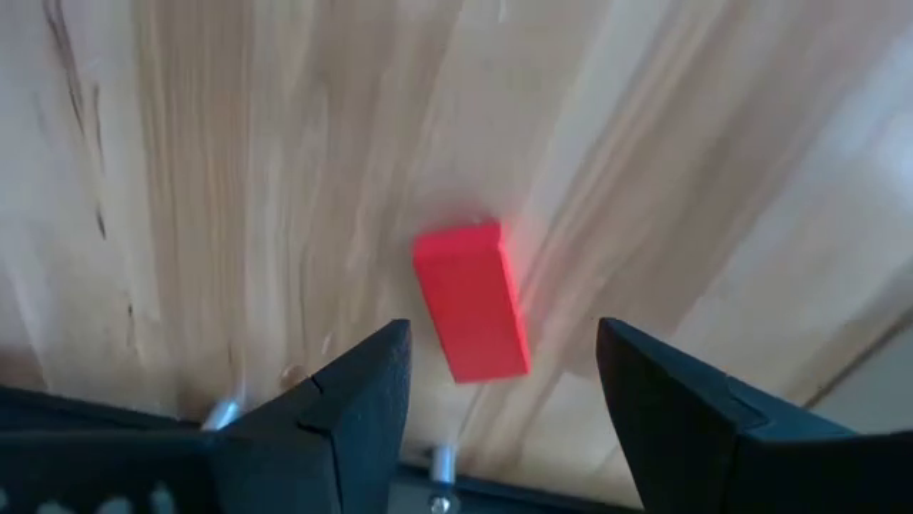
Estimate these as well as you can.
Question: Determine whether the red block near (x=471, y=301) is narrower than 2.9 inches. Yes or no?
Answer: yes

